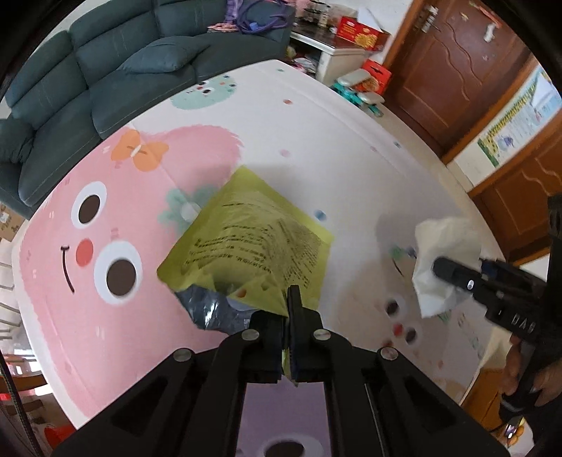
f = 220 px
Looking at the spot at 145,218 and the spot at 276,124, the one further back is the spot at 276,124.
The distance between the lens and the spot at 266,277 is 4.4 inches.
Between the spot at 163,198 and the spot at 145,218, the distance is 1.2 inches.
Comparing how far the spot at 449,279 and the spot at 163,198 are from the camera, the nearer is the spot at 449,279.
